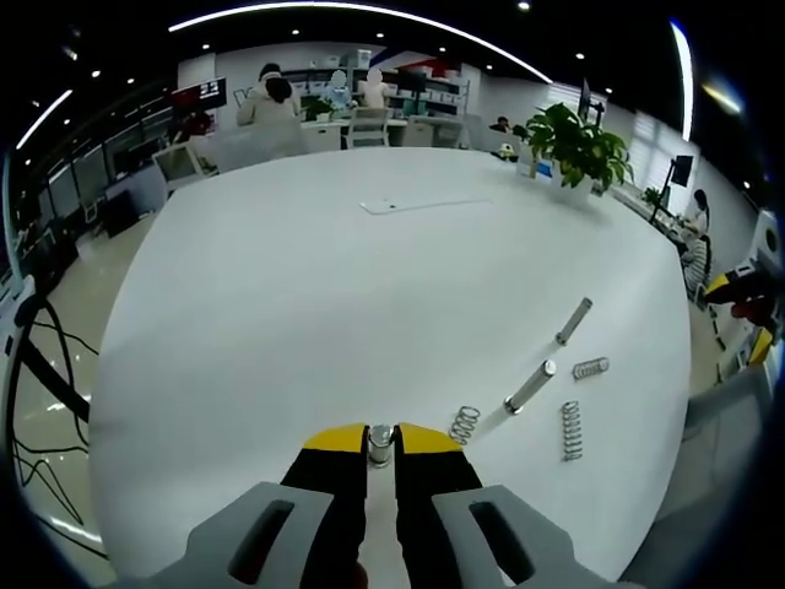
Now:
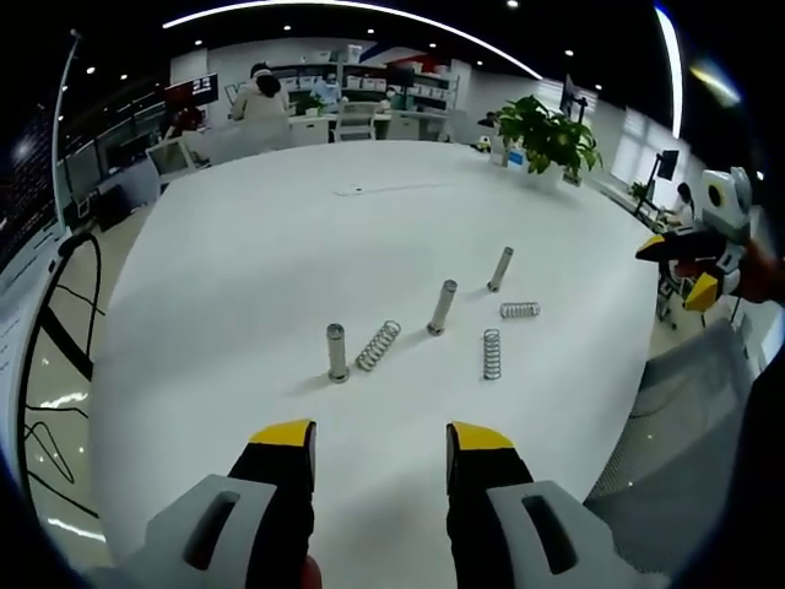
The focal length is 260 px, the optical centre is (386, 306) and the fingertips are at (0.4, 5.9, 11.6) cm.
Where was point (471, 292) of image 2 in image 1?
[540, 349]
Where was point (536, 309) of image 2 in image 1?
[604, 365]
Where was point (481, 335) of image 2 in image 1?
[559, 407]
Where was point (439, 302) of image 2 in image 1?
[531, 383]
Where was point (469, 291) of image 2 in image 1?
[538, 348]
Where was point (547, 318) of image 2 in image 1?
[613, 373]
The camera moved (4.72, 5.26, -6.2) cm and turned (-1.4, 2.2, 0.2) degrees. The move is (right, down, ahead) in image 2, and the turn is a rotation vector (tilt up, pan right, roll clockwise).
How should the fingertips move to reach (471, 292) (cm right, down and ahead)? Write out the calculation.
Match in image 1: (540, 349)
Lens distortion: too large to triangulate
Estimated depth ≈ 29.4 cm
Right of the camera ≈ 10.0 cm
Down from the camera ≈ -1.6 cm
Offset = (right, down, depth) − fingertips = (10.0, -1.6, 29.4) − (0.4, 5.9, 11.6) = (9.6, -7.5, 17.8) cm
Is that point where the fingertips would close? no
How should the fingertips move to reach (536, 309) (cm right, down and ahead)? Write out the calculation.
Match in image 1: (604, 365)
Lens distortion: too large to triangulate
Estimated depth ≈ 27.3 cm
Right of the camera ≈ 17.9 cm
Down from the camera ≈ 0.4 cm
Offset = (right, down, depth) − fingertips = (17.9, 0.4, 27.3) − (0.4, 5.9, 11.6) = (17.5, -5.5, 15.7) cm
Is that point where the fingertips would close? no
